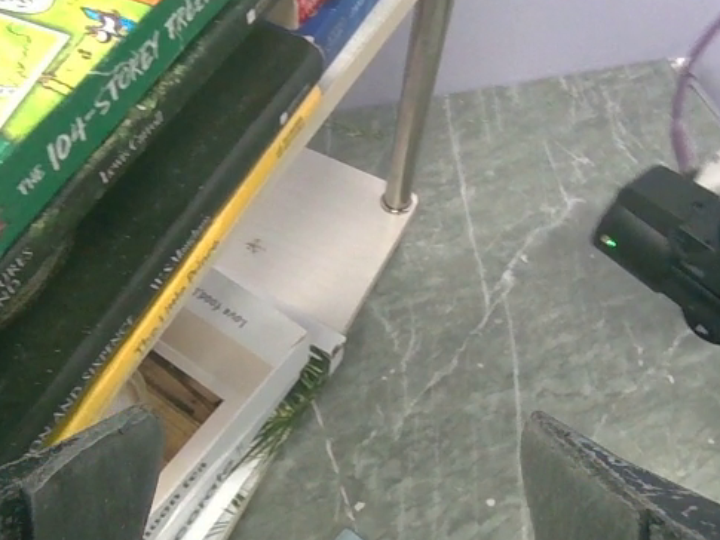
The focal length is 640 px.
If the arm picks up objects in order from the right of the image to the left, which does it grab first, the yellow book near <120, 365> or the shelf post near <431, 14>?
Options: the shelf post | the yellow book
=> the shelf post
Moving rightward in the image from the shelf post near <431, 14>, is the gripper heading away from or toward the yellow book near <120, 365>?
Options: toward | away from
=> away from
